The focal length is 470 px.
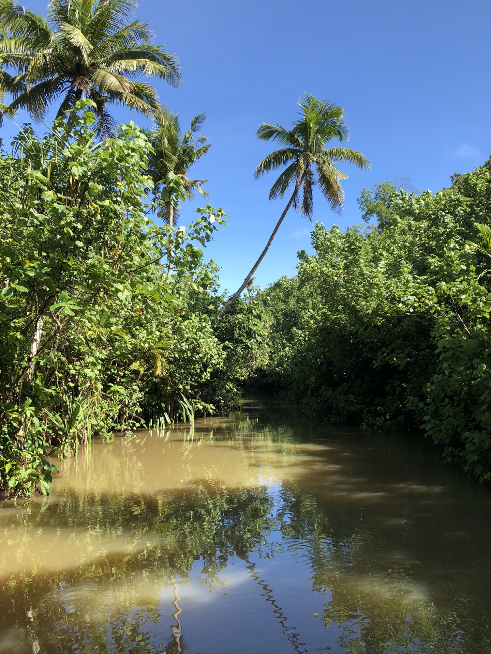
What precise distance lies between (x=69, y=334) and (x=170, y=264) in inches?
85.0

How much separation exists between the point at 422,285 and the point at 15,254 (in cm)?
613

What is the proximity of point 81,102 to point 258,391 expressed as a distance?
3386cm

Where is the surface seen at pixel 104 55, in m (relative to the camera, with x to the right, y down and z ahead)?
(-4.23, -8.18, 14.05)

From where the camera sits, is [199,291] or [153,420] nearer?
[199,291]

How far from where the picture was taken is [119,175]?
5797 mm

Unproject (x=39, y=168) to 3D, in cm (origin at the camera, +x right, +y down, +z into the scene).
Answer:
(-244, -188, 552)

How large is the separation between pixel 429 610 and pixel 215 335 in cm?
1564

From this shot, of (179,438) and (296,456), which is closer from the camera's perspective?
(296,456)

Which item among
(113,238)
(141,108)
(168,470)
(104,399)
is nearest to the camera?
(113,238)

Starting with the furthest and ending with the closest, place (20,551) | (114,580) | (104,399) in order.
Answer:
1. (104,399)
2. (20,551)
3. (114,580)

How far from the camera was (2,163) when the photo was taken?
5469mm

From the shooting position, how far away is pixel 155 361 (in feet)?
40.4

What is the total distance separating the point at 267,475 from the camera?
7891 mm

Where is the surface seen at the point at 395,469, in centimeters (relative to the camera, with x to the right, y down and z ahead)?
(255, 241, 793)

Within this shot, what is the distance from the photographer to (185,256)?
598cm

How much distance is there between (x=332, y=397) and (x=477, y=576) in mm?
10927

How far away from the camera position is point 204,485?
733cm

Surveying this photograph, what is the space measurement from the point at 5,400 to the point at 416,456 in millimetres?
7127

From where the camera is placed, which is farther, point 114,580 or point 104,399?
point 104,399

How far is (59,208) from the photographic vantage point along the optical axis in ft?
15.7

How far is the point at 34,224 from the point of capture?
17.1 feet

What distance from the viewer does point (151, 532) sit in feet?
17.1
